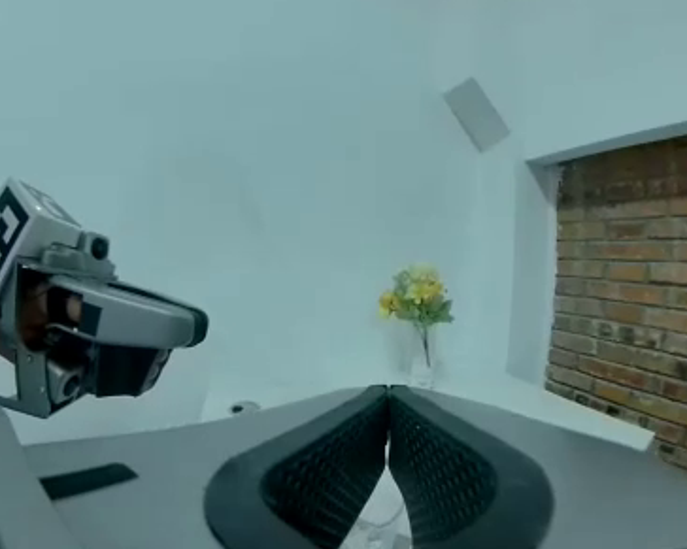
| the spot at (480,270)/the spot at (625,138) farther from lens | The spot at (480,270). |
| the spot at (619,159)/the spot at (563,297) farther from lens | The spot at (563,297). |
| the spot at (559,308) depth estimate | 73 centimetres. |
